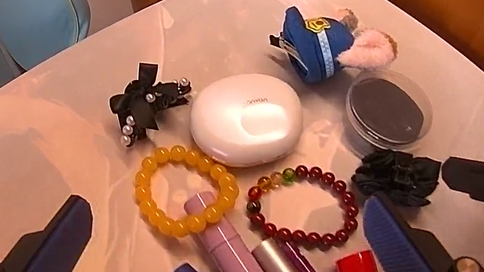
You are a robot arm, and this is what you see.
(1) Given a maximum jaw aperture of 3.3 cm, is the white compact at (247,124) too wide to be grasped between the jaws? Return JSON.
Solution: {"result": true}
(2) I need the black scrunchie at (395,176) at the black pearl bow clip at (145,102). Do I move it left or right in the picture? Return JSON.
Solution: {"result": "left"}
(3) In the picture, is the blue plush at (326,42) further left or further right than the black pearl bow clip at (145,102)? Return JSON.
Solution: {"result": "right"}
